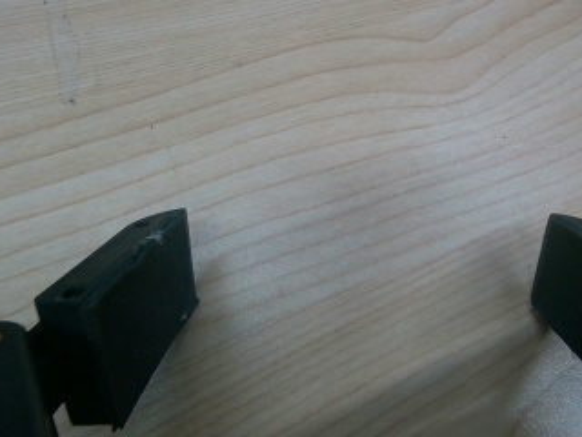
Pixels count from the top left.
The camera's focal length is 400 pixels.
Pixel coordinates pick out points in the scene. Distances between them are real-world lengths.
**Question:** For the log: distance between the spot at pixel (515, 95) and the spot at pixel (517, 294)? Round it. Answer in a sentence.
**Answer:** The actual distance between the spot at pixel (515, 95) and the spot at pixel (517, 294) is close to 7 centimeters.

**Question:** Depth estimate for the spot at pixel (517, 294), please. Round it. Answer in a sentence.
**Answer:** The spot at pixel (517, 294) is at a depth of 10 centimeters.

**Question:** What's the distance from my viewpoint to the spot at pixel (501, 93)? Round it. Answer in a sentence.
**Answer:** Seen from the camera, the spot at pixel (501, 93) lies at a depth of 13 centimeters.

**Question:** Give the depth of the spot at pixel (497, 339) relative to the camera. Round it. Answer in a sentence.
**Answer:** The spot at pixel (497, 339) has a depth from the camera of 9 centimeters.

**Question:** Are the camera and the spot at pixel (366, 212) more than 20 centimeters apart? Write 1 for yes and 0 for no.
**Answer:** 0

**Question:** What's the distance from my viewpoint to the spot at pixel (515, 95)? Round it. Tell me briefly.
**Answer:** The depth of the spot at pixel (515, 95) is 13 centimeters.

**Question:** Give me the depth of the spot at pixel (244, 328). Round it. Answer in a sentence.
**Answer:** The depth at the spot at pixel (244, 328) is 10 centimeters.

